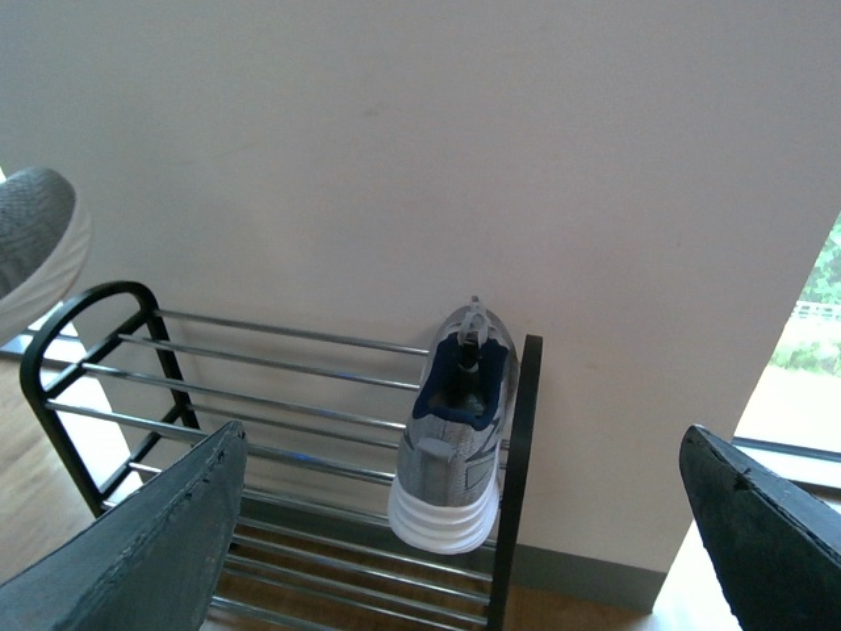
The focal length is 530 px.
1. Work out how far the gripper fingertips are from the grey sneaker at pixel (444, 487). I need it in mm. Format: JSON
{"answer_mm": 298}
